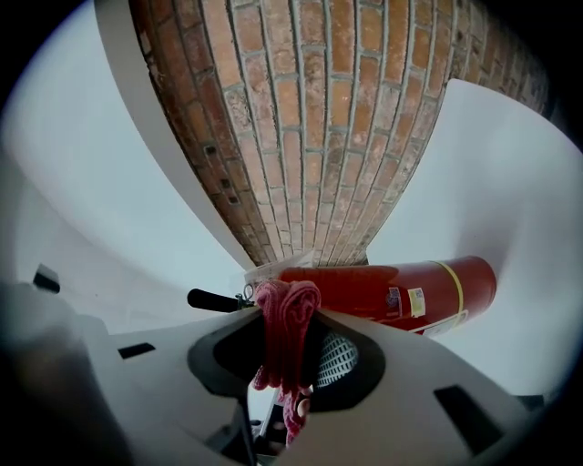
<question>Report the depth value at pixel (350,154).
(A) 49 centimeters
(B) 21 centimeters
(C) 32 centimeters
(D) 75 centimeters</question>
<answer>C</answer>
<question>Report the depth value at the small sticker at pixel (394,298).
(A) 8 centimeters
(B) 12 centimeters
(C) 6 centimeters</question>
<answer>B</answer>
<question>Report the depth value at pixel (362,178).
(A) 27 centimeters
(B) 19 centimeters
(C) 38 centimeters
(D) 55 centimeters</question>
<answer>C</answer>
